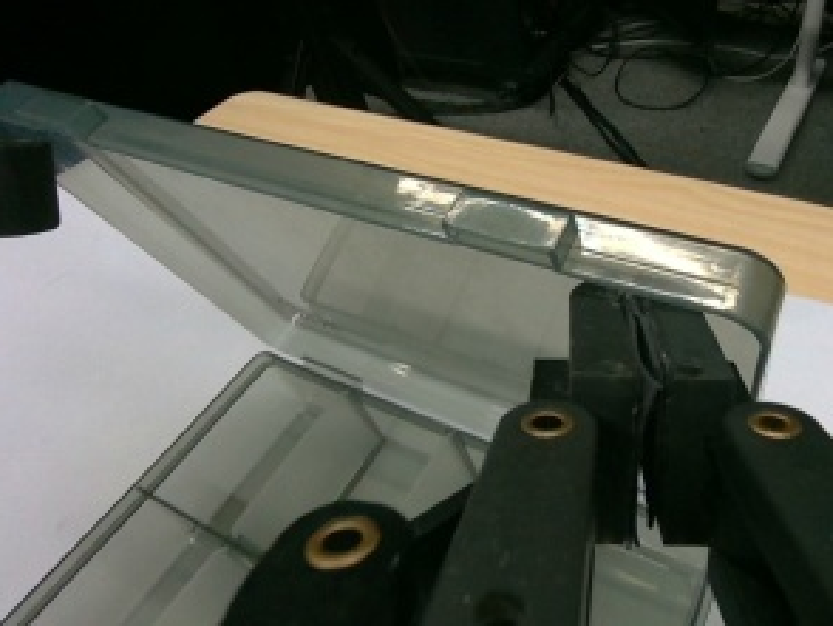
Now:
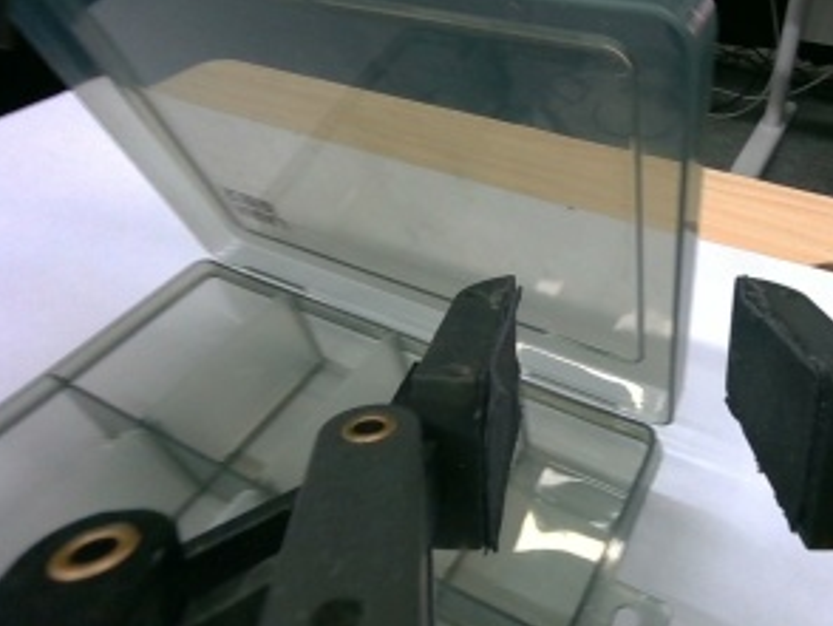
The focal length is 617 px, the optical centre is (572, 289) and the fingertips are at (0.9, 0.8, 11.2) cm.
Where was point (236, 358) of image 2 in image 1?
[307, 464]
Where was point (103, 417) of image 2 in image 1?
[185, 532]
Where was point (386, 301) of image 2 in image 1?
[444, 398]
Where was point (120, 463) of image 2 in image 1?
[207, 585]
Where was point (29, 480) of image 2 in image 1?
[124, 604]
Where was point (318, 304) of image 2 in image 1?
[378, 400]
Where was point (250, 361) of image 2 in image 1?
[321, 463]
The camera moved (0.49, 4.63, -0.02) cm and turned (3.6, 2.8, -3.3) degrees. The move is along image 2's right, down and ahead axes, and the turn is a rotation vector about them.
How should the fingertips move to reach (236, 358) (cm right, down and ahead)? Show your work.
Same point in image 1: (307, 464)
Lens distortion: small
Without the rotation = (307, 464) rotated by (-3.6, -2.8, 3.3) degrees = (254, 494)
Parallax in y = 494 - 358 = 136 px
Pixels from centre = 494 - 289 = 205 px
Depth = (focal length · move down - pixels from centre · move ahead) / parallax = (617 · 4.63 - 205 · (-0.02)) / 136 = (2856.71 - (-4.1)) / 136 = 2860.81 / 136 = 21.0 cm
Right of the camera = (x - centre x) · depth / focal length = (236 - 572) · 21.0 / 617 = -11.4 cm
Down from the camera = (y - centre y) · depth / focal length = (358 - 289) · 21.0 / 617 = 2.3 cm
From the fingertips = (right, down, depth) - fingertips = (-11.4, 2.3, 21.0) - (0.9, 0.8, 11.2) = (-12.3, 1.5, 9.8) cm
Would closing now pinch that exact spot? no
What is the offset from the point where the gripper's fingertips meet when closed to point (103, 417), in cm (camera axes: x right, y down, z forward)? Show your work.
Same point in image 1: (185, 532)
Lens distortion: small
Without the rotation = (185, 532) rotated by (-3.6, -2.8, 3.3) degrees = (115, 562)
Parallax in y = 562 - 417 = 145 px
Pixels from centre = 562 - 289 = 273 px
Depth = (focal length · move down - pixels from centre · move ahead) / parallax = (617 · 4.63 - 273 · (-0.02)) / 145 = (2856.71 - (-5.46)) / 145 = 2862.17 / 145 = 19.7 cm
Right of the camera ≈ -15.1 cm
Down from the camera ≈ 4.2 cm
From the fingertips = (right, down, depth) - fingertips = (-15.1, 4.2, 19.7) - (0.9, 0.8, 11.2) = (-16.0, 3.4, 8.5) cm
Would closing now pinch that exact spot? no
